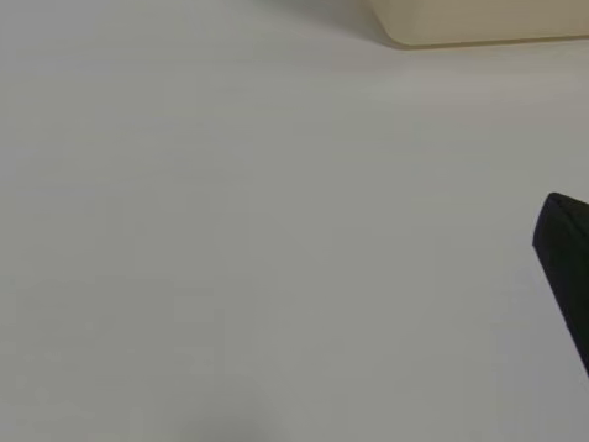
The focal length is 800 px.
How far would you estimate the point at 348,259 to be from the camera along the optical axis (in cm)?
26.2

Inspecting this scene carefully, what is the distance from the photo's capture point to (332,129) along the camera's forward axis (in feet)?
1.044

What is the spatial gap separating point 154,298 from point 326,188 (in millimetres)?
80

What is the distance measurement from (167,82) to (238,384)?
0.160 meters

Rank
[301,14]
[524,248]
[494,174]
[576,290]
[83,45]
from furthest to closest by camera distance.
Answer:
1. [301,14]
2. [83,45]
3. [494,174]
4. [524,248]
5. [576,290]

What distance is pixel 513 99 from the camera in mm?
343

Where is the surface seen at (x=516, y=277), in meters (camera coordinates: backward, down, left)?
(-0.263, 0.018, -0.069)

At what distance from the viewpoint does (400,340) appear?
23.9cm

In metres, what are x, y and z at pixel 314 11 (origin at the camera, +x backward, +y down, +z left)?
(-0.391, -0.100, -0.008)

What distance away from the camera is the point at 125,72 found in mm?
338

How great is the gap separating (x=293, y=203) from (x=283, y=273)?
35 mm

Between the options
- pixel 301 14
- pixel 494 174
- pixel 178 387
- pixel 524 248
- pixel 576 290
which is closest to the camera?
pixel 576 290

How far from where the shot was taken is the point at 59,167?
286 mm

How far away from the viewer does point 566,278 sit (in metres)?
0.119

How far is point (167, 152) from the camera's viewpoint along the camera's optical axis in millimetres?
299

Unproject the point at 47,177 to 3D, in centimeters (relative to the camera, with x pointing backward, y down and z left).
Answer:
(-28.2, -1.6, 9.0)

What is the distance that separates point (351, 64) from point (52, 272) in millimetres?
170

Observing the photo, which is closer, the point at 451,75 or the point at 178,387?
the point at 178,387

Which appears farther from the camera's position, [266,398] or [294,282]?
[294,282]

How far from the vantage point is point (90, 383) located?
21.6 centimetres

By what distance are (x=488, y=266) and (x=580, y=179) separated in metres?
0.064

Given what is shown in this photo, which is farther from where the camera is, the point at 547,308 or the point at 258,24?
the point at 258,24

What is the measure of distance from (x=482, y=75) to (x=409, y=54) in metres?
0.033
